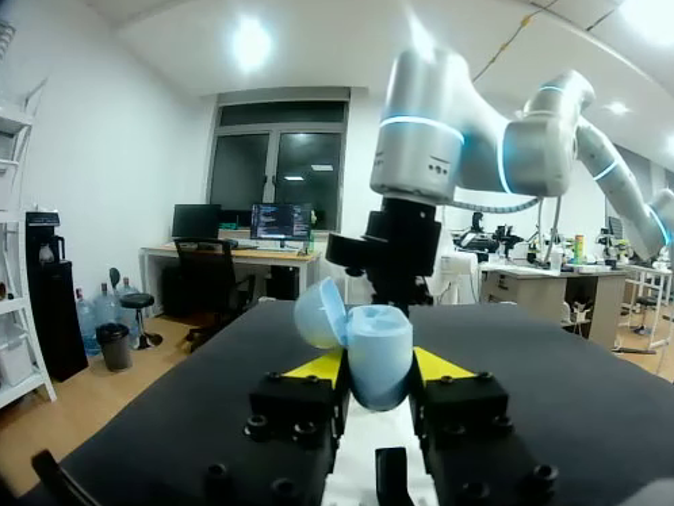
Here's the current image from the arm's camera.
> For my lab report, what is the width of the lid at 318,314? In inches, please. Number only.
0.9
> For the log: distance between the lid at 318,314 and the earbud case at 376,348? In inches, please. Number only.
1.1
